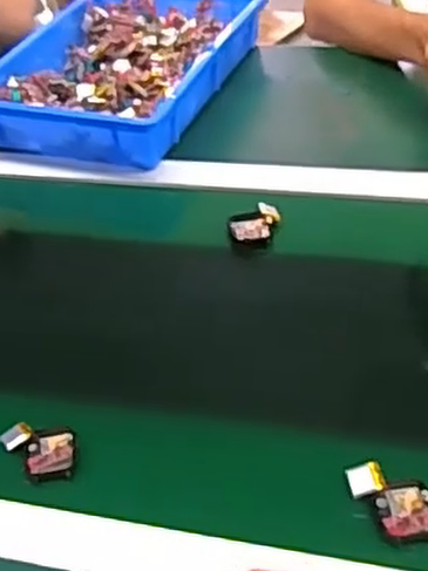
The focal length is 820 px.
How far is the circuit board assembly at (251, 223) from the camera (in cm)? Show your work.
Edges: (228, 222), (280, 222)
True size ~ 4.9 cm
Size in pixels = 280 - 228 = 52 px
Depth = focal length * true size / size in pixels = 820 * 4.9 / 52 = 77.3 cm
